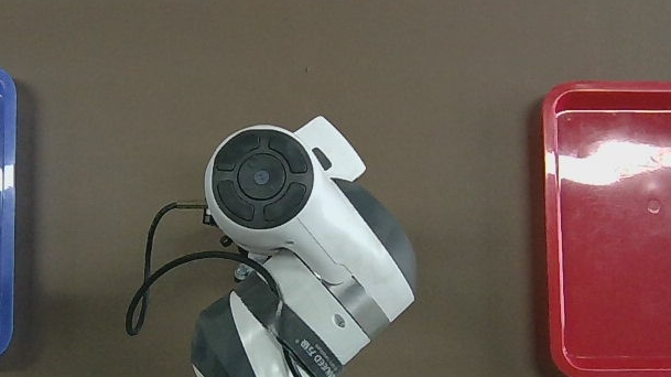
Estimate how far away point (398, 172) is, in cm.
87.0
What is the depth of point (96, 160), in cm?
87.6
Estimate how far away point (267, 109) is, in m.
0.879
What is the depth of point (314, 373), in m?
0.528
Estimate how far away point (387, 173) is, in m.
0.869
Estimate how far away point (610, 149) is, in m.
0.872
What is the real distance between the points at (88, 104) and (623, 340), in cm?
66.5
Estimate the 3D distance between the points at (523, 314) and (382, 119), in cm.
27.4
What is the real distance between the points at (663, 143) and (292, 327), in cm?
57.8
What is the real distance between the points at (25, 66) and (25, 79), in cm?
1.6
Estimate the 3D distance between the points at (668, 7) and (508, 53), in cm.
19.6
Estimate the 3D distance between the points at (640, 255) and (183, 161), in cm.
53.0
